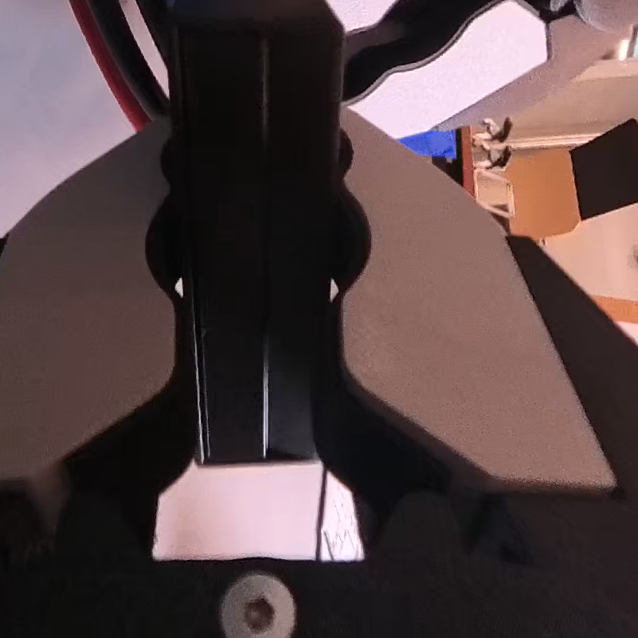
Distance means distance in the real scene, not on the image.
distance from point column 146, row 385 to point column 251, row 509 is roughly 31.2cm
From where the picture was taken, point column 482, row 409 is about 7.6cm away.
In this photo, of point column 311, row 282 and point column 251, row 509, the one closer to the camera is point column 311, row 282.
